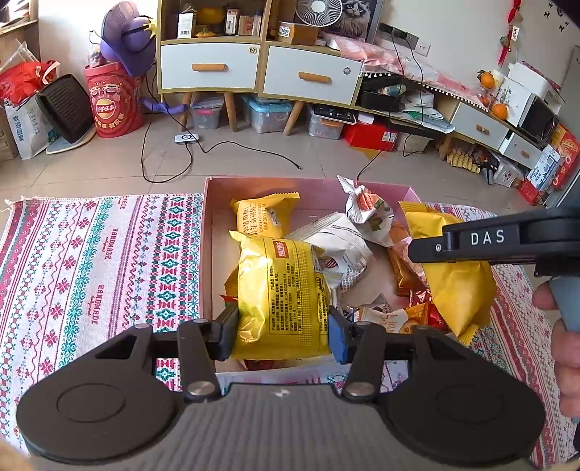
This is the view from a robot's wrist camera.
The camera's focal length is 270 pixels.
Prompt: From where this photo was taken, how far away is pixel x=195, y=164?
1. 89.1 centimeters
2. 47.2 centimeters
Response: 1. 89.1 centimeters

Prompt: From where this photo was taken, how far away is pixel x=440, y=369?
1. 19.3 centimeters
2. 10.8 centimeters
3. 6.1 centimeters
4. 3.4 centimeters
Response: 3. 6.1 centimeters

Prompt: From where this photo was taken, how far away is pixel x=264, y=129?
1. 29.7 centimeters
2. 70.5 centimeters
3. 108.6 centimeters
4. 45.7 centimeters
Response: 3. 108.6 centimeters

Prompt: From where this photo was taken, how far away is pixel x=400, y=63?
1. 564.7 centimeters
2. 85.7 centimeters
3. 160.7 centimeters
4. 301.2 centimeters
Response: 2. 85.7 centimeters

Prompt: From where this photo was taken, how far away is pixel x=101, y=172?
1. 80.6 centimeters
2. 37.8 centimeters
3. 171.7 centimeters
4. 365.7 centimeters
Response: 1. 80.6 centimeters

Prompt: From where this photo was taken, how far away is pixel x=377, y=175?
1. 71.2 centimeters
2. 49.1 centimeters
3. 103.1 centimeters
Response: 3. 103.1 centimeters

